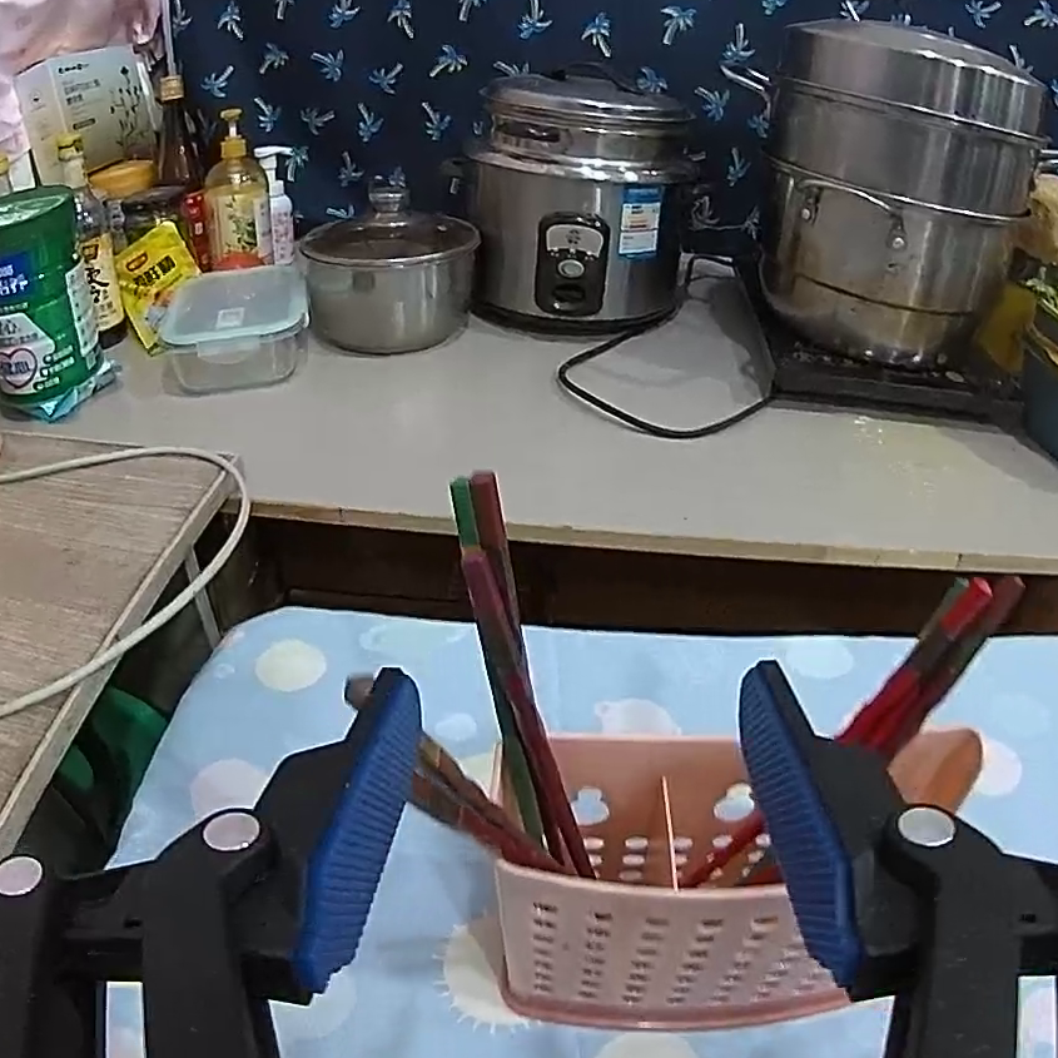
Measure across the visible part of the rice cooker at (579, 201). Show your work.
Actual span ≈ 23.3 cm
Edge pixels: (470, 201), (693, 201)
Span in the image = 693 − 470 = 223 px
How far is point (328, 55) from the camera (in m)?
0.90
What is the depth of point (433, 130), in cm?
96.4
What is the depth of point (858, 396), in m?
0.71
